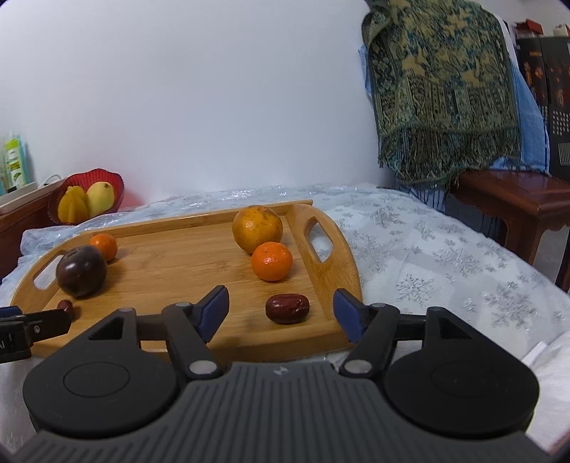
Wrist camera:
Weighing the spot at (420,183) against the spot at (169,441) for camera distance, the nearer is the spot at (169,441).
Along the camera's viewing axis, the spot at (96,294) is 0.222 m out.
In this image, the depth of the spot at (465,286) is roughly 0.208 m.
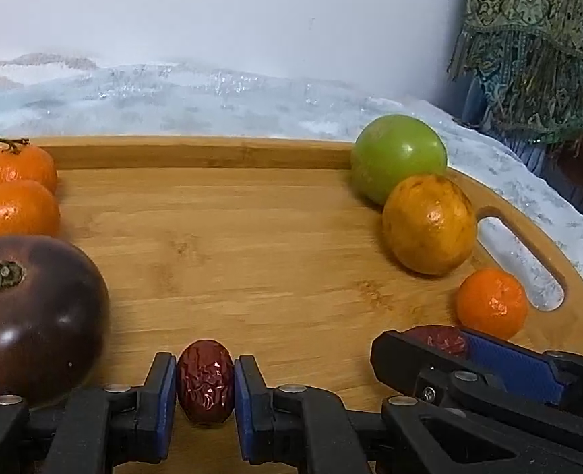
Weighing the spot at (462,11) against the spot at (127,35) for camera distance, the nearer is the spot at (127,35).
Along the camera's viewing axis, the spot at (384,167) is 0.283 m out.
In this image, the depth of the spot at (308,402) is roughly 0.099 m.
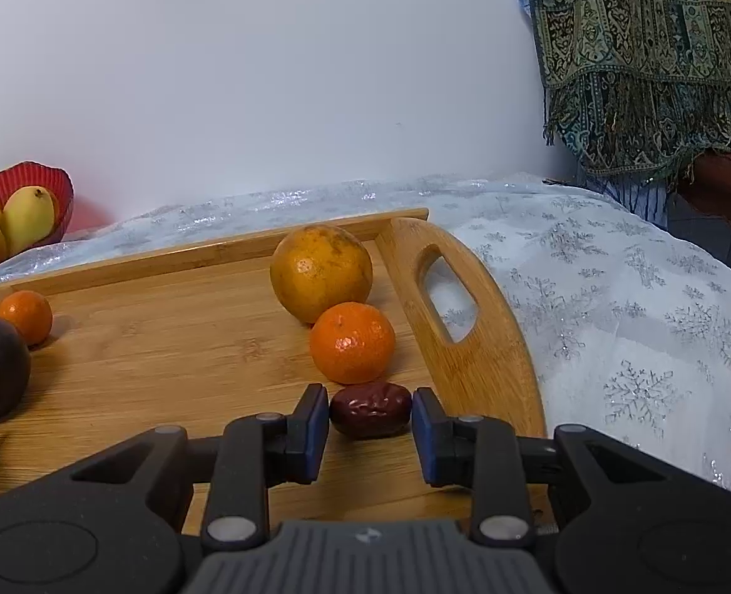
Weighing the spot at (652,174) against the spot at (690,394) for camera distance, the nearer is the spot at (690,394).
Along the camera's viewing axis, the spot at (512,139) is 0.664 m out.
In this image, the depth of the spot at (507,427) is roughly 0.093 m.
